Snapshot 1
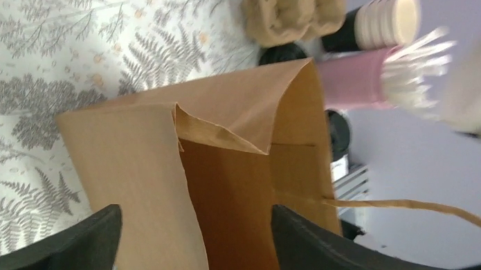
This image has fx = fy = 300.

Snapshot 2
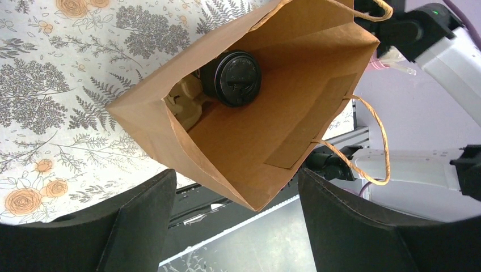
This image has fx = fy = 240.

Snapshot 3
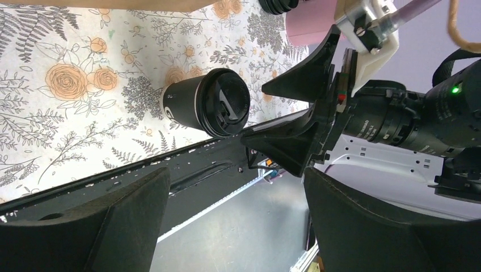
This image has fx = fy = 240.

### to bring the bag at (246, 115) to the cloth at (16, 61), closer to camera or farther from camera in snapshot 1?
farther

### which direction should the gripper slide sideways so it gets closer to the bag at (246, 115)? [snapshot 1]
right

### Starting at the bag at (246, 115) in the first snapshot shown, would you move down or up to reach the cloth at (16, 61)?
up

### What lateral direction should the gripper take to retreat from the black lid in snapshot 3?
right

